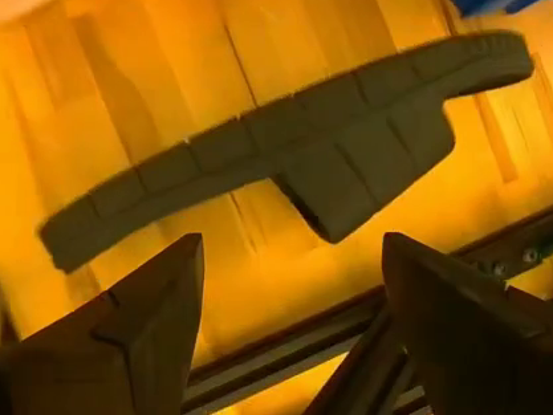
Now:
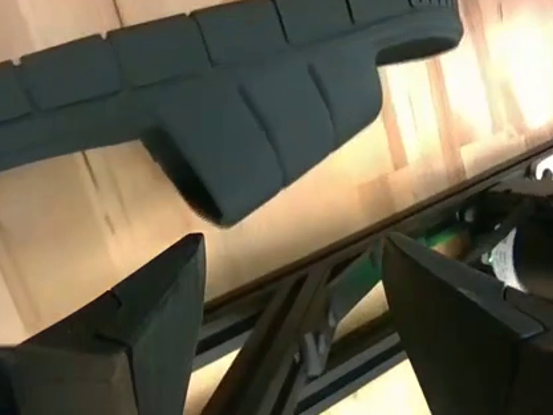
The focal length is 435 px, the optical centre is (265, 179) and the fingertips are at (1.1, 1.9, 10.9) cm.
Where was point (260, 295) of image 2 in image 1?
[376, 300]
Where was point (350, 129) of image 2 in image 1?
[430, 160]
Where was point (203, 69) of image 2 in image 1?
[308, 134]
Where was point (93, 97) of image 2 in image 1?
[236, 161]
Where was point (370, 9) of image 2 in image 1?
[435, 68]
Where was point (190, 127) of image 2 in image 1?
[301, 174]
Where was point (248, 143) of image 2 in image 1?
[344, 181]
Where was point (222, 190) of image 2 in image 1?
[327, 216]
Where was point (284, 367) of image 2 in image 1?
[383, 368]
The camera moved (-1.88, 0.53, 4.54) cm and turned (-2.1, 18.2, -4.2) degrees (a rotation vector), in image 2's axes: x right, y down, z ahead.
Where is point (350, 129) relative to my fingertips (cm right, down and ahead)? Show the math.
Match in image 1: (430, 160)
Lens distortion: small
With the camera's turn undone = (430, 160) rotated by (2.1, -18.2, 4.2) degrees = (286, 152)
Parallax in x = 286 - 350 = -64 px
Pixels from centre = 286 - 265 = 21 px
Depth = (focal length × move right - pixels from centre × move ahead) / parallax = (435 × (-1.88) - 21 × 4.54) / (-64) = (-817.8 - 95.34) / (-64) = -913.14 / (-64) = 14.3 cm
Right of the camera = (x - centre x) × depth / focal length = (350 - 265) × 14.3 / 435 = 2.8 cm
Down from the camera = (y - centre y) × depth / focal length = (129 - 179) × 14.3 / 435 = -1.6 cm
Offset = (right, down, depth) - fingertips = (2.8, -1.6, 14.3) - (1.1, 1.9, 10.9) = (1.7, -3.5, 3.4) cm
Between the fingers? no
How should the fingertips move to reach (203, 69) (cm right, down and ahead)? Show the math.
Match in image 1: (308, 134)
Lens distortion: small
With the camera's turn undone = (308, 134) rotated by (2.1, -18.2, 4.2) degrees = (172, 115)
Parallax in y = 115 - 69 = 46 px
Pixels from centre = 115 - 179 = -64 px
Depth = (focal length × move down - pixels from centre × move ahead) / parallax = (435 × 0.53 - (-64) × 4.54) / 46 = (230.55 - (-290.56)) / 46 = 521.11 / 46 = 11.3 cm
Right of the camera = (x - centre x) × depth / focal length = (203 - 265) × 11.3 / 435 = -1.6 cm
Down from the camera = (y - centre y) × depth / focal length = (69 - 179) × 11.3 / 435 = -2.9 cm
Offset = (right, down, depth) - fingertips = (-1.6, -2.9, 11.3) - (1.1, 1.9, 10.9) = (-2.7, -4.8, 0.4) cm
Between the fingers? no
